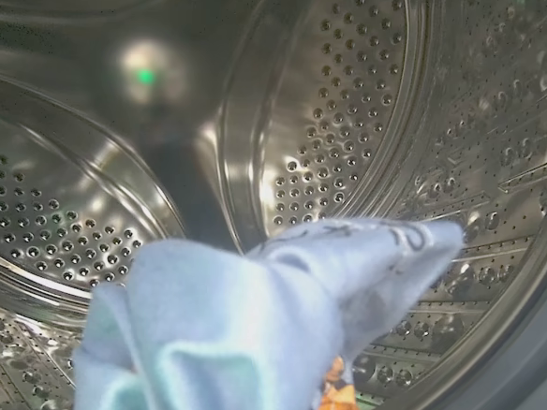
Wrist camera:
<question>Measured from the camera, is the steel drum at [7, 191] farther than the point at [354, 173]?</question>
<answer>No</answer>
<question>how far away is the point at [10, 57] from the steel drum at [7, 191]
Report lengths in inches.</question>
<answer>4.5</answer>
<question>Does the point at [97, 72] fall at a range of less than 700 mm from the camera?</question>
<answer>Yes</answer>
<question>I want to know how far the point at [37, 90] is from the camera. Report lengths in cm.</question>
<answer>37.4</answer>
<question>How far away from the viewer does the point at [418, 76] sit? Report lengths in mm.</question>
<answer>428</answer>
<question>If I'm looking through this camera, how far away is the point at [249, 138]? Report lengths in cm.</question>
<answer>42.6</answer>
